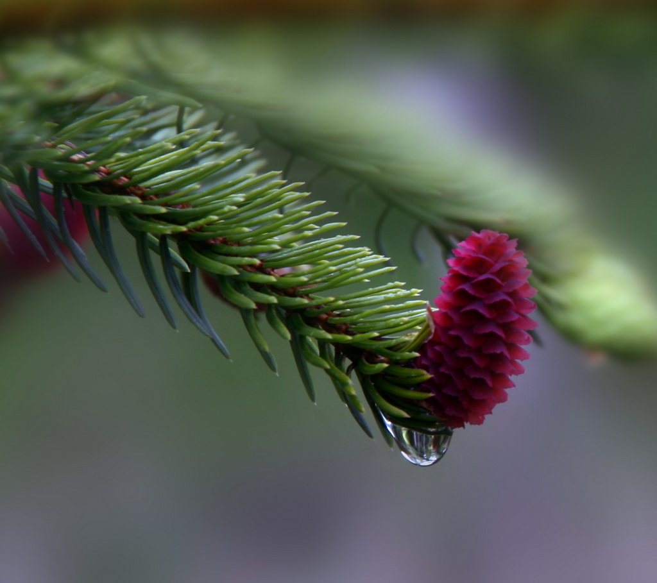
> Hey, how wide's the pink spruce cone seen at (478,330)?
around 9 mm
